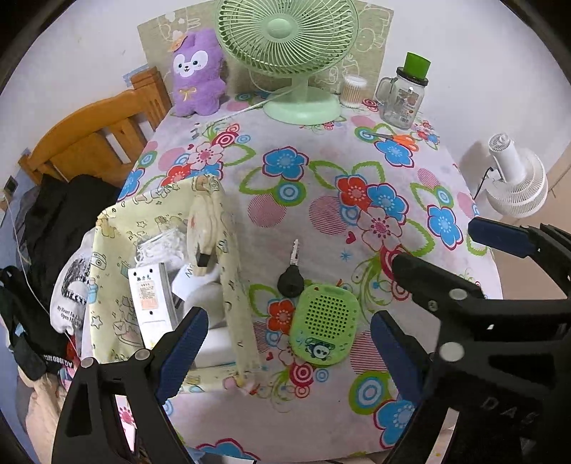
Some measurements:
1. I'd like to know how much farther the spot at (364, 144) is than the spot at (134, 271) from where the camera is.
around 6.9 in
2. I'd like to know how much farther the spot at (266, 213) is than the spot at (126, 388) from where the camera is.
around 9.9 in
3. I'd like to know how much farther the spot at (427, 255) is than the spot at (147, 317) from where the camera is.
around 3.2 in
4. Tell me the distance between the camera and the spot at (145, 238).
around 9.7 in
